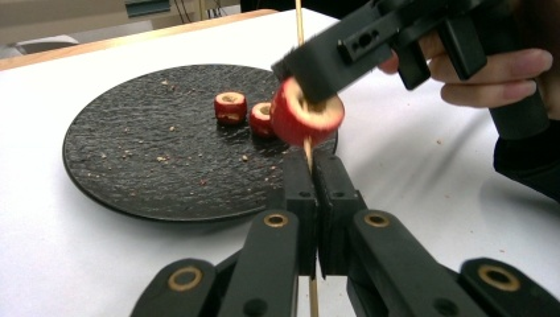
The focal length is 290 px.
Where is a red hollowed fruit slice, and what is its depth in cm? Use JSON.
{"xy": [230, 102], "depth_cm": 25.1}
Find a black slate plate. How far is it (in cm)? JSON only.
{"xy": [155, 161], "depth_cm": 20.9}
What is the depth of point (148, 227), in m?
0.180
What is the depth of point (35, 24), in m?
1.148
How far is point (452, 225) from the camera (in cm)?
19.8
